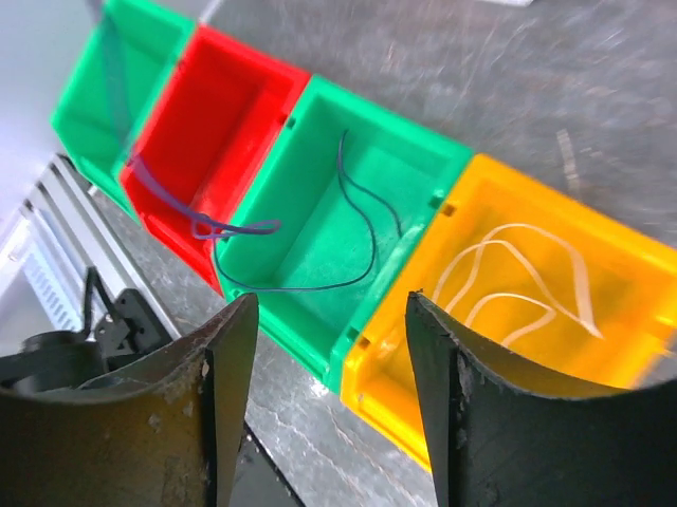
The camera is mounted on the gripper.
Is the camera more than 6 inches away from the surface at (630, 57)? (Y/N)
Y
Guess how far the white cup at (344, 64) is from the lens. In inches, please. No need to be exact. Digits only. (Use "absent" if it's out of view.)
absent
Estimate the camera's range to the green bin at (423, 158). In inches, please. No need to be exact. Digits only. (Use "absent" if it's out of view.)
10
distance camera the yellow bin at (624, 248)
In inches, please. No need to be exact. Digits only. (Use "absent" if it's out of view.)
8
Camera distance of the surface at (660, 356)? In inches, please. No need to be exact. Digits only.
10
